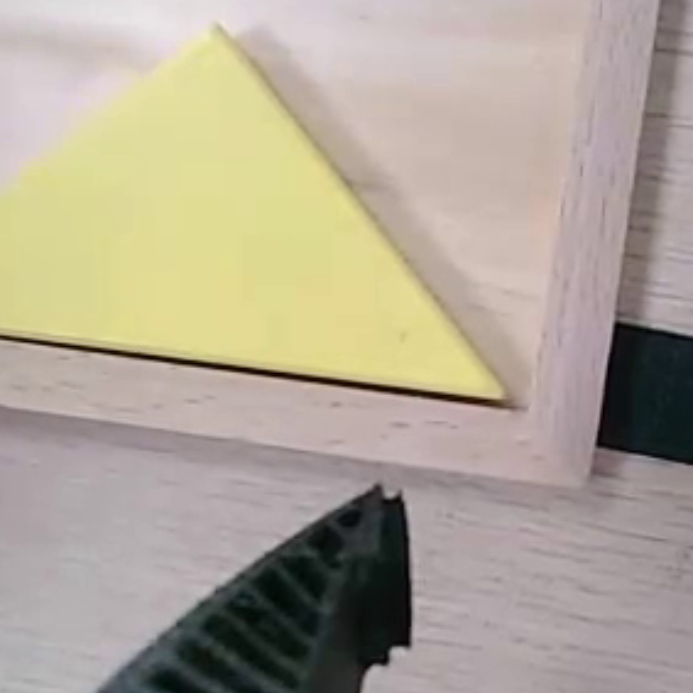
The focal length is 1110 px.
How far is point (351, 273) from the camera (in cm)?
15.9
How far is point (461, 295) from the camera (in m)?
0.166
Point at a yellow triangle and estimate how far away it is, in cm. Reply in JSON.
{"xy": [187, 231], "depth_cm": 16.0}
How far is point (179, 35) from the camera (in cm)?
16.9
